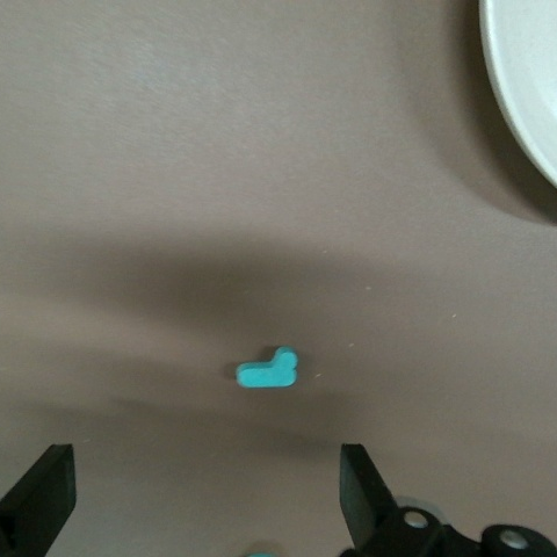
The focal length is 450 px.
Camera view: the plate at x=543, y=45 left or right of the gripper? right
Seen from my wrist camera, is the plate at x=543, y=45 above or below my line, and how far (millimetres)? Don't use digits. up by one hundred fifty-six millimetres
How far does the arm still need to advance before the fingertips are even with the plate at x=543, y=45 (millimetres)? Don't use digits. twenty-nine millimetres
